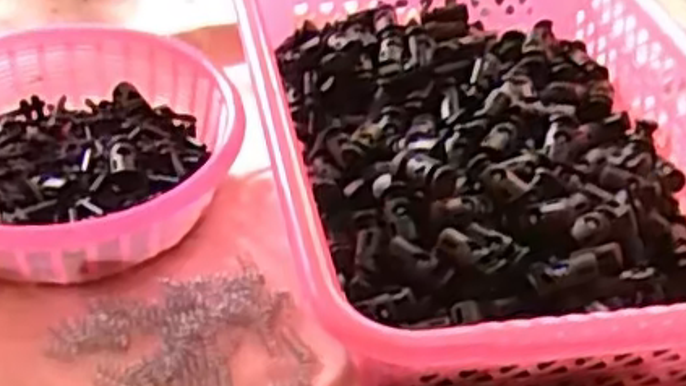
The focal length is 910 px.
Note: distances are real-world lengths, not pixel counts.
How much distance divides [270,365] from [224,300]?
37 mm

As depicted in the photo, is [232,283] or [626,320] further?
[232,283]

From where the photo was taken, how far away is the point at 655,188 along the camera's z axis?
423 mm

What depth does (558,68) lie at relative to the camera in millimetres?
494

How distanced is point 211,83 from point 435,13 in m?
0.145

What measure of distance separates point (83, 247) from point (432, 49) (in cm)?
21.6

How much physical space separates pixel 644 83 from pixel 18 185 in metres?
0.319

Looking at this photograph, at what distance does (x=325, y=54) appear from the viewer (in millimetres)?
479

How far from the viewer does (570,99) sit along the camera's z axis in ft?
1.538

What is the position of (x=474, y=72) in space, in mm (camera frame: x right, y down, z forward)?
(65, -60, 467)

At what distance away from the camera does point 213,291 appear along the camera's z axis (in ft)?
1.319

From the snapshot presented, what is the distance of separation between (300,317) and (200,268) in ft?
0.192

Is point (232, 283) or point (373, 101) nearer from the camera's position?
point (232, 283)

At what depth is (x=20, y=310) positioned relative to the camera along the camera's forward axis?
15.44 inches

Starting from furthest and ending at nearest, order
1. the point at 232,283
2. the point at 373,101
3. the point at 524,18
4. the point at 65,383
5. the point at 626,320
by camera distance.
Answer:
the point at 524,18
the point at 373,101
the point at 232,283
the point at 65,383
the point at 626,320

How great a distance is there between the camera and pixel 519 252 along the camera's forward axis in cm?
36.1

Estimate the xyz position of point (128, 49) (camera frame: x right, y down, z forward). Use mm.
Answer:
(-116, -77, 489)

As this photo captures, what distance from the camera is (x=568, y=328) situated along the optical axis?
302mm

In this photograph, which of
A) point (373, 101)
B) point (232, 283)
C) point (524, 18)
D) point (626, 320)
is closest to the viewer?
point (626, 320)

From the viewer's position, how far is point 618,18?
51.1cm

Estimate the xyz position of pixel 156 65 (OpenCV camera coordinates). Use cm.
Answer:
(-10.1, -6.8, 49.2)

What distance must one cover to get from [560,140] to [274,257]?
141 mm
